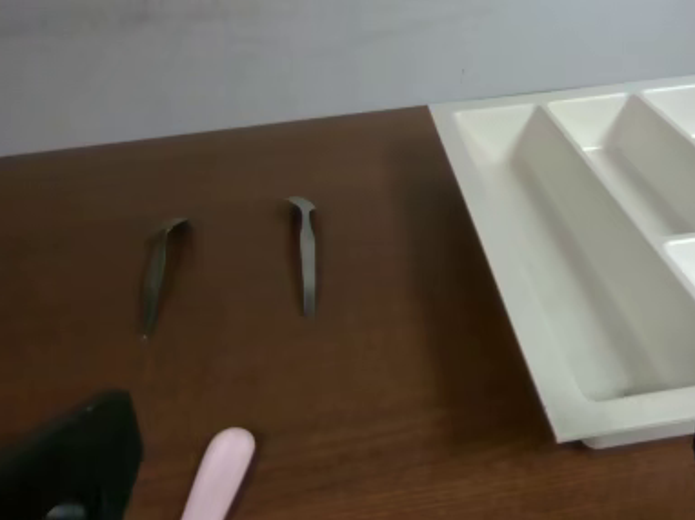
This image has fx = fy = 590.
Should you shift left or right to be lined up with the pink handle at (x=228, y=455)? -> Left
if the hand moves 0.3 m straight ahead, does it still fall short of the pink handle at (x=228, y=455)
Answer yes or no. -> No
